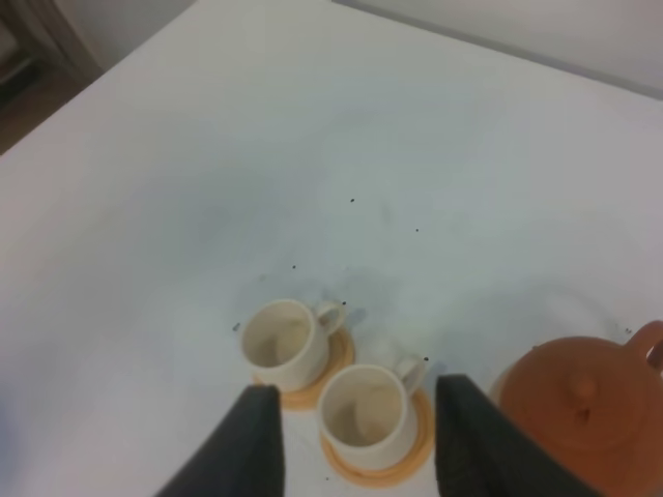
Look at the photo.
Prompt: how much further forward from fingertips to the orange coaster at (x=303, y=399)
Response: Estimated 274 millimetres.

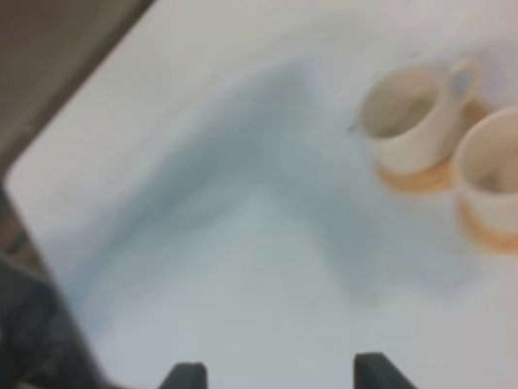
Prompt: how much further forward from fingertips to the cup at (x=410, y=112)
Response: Estimated 300 millimetres.

